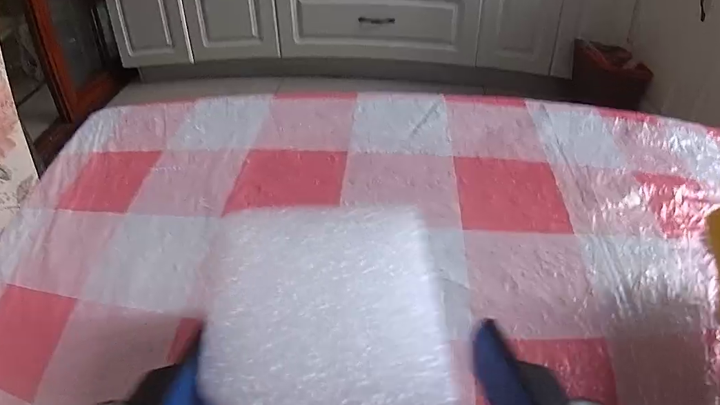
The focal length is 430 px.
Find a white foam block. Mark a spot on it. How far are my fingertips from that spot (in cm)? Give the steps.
Where the fingertips would meet: at (348, 332), depth ≈ 13.1 cm
White foam block: at (325, 350), depth ≈ 9.7 cm
Forward = object depth - fingertip depth = 9.7 - 13.1 = -3.4 cm
Right of the fingertips ≈ -0.5 cm
Down from the fingertips ≈ -0.4 cm
Straight-line distance = sqrt(forward^2 + right^2 + down^2) = sqrt((-3.4)^2 + (-0.5)^2 + (-0.4)^2) = 3.5 cm
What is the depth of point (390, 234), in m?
0.121
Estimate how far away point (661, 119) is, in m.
0.258
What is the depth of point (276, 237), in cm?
12.1
